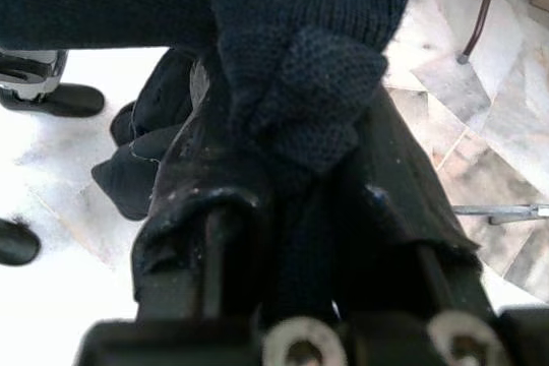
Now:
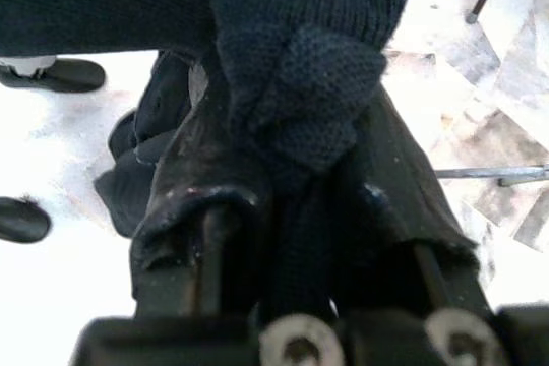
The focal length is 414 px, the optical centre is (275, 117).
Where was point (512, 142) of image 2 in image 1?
[503, 181]
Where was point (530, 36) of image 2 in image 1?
[519, 77]
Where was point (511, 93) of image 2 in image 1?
[501, 132]
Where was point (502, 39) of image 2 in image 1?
[493, 79]
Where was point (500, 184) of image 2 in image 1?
[490, 222]
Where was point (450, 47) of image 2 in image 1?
[442, 85]
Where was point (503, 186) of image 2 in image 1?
[493, 224]
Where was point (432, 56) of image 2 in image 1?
[424, 94]
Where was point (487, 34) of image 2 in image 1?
[478, 74]
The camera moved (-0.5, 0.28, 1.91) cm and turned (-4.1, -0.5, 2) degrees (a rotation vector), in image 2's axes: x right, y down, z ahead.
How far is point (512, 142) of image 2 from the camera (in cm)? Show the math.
Same point in image 1: (503, 181)
Lens distortion: small
With the camera's turn undone = (503, 181) rotated by (4.1, 0.5, -2) degrees = (508, 143)
Shift in x = 508 - 512 = -4 px, too small to triangulate
Estimated depth ≈ 111.1 cm
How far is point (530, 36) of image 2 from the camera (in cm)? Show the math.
Same point in image 1: (519, 77)
Lens distortion: small
With the camera's turn undone = (519, 77) rotated by (4.1, 0.5, -2) degrees = (524, 38)
Shift in x = 524 - 530 = -6 px, too small to triangulate
Estimated depth ≈ 121.3 cm
